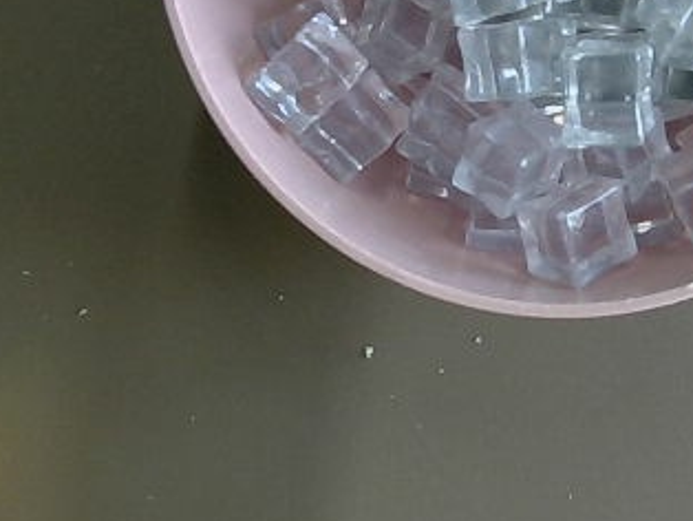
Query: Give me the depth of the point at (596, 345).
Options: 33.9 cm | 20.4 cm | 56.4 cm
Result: 33.9 cm
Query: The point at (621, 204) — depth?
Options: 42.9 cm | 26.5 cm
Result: 26.5 cm
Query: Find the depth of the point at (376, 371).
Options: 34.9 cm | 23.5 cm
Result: 34.9 cm
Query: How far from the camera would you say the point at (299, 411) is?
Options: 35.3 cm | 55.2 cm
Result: 35.3 cm
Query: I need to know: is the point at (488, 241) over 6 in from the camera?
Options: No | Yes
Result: Yes
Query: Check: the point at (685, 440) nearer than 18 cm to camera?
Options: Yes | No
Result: No
